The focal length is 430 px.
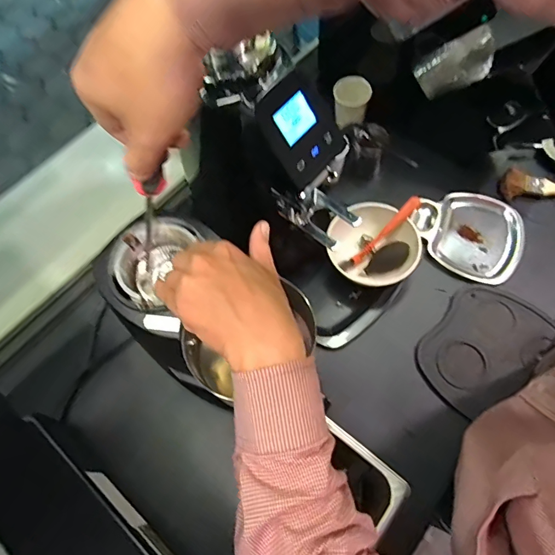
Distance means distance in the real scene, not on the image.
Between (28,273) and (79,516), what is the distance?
1.504 feet

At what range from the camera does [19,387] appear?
2.214ft

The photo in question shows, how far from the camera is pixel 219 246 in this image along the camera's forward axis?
14.29 inches

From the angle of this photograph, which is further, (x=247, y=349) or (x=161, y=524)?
(x=161, y=524)

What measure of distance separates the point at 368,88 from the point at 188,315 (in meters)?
0.623

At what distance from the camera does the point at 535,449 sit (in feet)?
1.182

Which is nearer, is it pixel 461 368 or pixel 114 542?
pixel 114 542

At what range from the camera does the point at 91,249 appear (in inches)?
31.15

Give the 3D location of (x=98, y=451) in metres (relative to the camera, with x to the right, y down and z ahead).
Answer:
(-0.248, 0.240, 0.593)

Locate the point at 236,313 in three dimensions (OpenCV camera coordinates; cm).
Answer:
(-3.1, 2.8, 33.0)

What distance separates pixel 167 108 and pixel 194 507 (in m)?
0.539

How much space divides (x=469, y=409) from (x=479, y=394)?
0.088 feet

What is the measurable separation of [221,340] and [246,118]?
26.5cm

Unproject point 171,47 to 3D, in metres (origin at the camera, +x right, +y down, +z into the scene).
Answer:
(-0.050, -0.109, 0.204)

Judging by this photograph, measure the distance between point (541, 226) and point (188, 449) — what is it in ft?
2.239

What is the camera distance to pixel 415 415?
0.614m

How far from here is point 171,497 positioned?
23.02 inches

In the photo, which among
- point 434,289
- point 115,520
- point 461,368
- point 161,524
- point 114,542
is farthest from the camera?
point 434,289

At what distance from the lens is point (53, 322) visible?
74.0cm

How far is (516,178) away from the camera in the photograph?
0.760 metres

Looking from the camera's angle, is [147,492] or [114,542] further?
[147,492]

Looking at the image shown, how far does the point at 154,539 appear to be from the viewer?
52.0 cm

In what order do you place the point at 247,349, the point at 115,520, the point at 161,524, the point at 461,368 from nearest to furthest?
the point at 247,349 → the point at 115,520 → the point at 161,524 → the point at 461,368
